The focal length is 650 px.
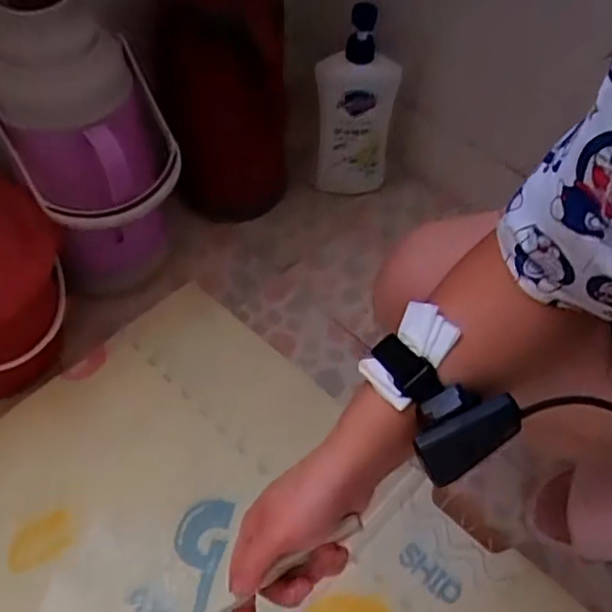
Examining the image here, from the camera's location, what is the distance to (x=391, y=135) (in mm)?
961

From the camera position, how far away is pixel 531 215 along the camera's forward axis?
0.397 metres

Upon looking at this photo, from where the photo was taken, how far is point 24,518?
2.330ft

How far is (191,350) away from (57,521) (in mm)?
259

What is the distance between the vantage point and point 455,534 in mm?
692

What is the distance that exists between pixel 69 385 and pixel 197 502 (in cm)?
23.6

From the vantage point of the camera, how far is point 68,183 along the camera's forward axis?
0.719 metres

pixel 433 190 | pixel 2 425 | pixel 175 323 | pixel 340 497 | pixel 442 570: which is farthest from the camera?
pixel 433 190

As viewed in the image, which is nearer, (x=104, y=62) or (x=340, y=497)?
(x=340, y=497)

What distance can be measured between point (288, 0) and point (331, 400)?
52.9cm

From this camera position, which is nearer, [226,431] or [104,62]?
[104,62]

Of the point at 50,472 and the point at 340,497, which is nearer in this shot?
the point at 340,497

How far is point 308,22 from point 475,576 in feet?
2.568

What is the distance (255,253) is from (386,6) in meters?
0.374

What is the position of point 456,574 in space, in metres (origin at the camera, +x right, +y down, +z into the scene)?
(0.158, 0.283, 0.672)

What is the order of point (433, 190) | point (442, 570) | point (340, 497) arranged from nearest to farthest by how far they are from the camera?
point (340, 497) → point (442, 570) → point (433, 190)

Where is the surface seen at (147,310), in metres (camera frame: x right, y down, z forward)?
(-0.213, 0.006, 0.872)

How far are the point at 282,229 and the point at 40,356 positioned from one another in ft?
1.340

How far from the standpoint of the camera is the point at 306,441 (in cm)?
76.0

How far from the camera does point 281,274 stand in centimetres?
93.7

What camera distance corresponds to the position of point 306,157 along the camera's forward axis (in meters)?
1.175

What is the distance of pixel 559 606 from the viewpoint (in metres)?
0.661

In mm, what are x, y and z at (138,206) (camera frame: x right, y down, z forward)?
(-183, -109, 716)
